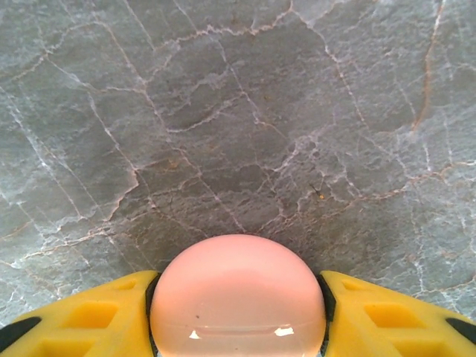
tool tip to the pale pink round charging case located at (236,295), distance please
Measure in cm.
roughly 2.0 centimeters
